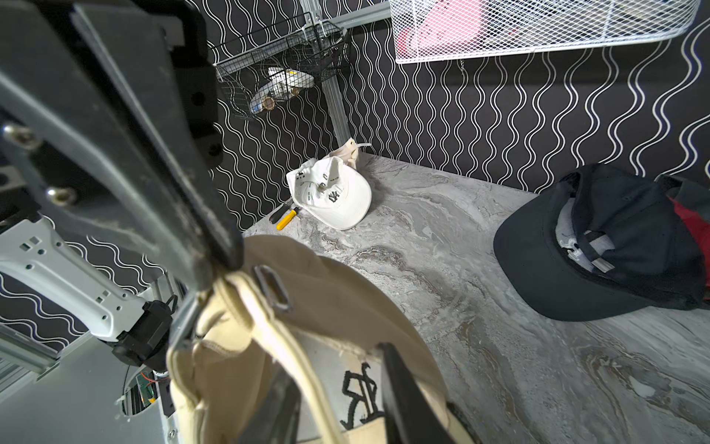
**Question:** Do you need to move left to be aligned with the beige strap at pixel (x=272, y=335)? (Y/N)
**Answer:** Y

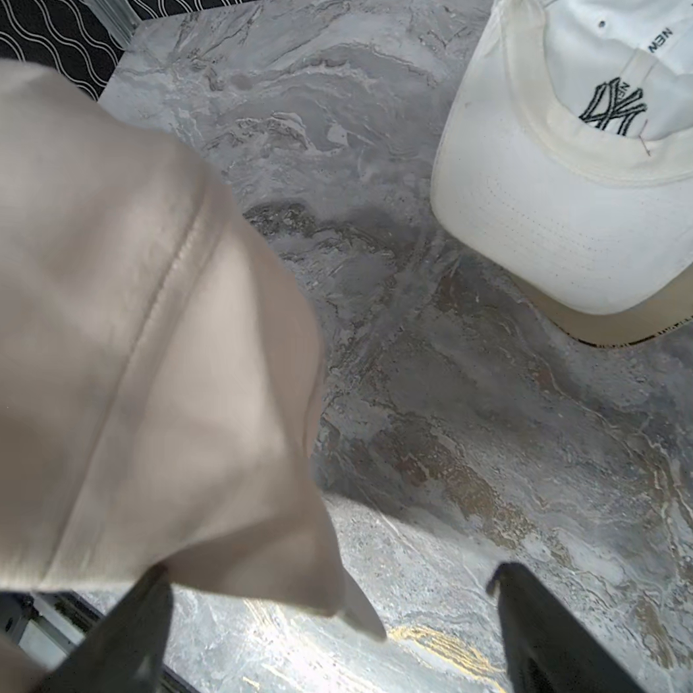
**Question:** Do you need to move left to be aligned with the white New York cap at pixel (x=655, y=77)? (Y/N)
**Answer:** N

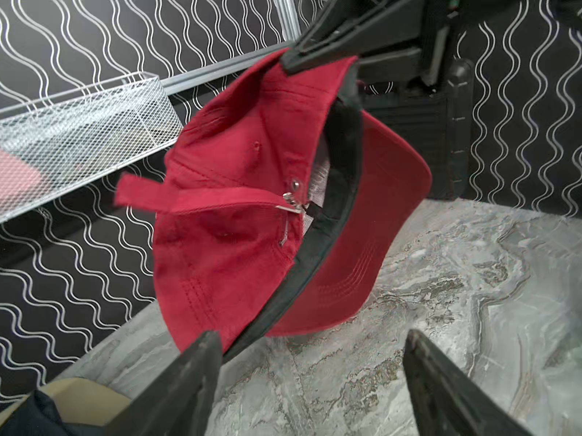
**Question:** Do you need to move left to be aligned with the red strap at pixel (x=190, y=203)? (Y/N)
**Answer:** Y

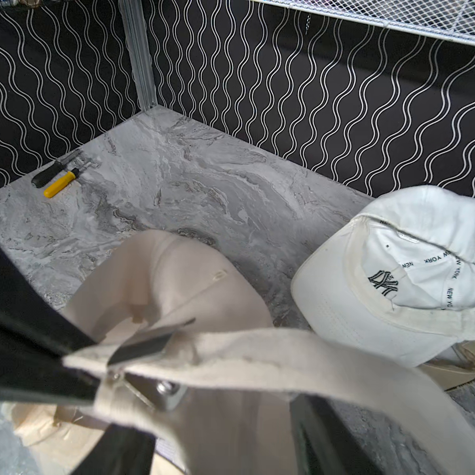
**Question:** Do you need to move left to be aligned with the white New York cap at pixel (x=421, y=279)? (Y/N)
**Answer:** N

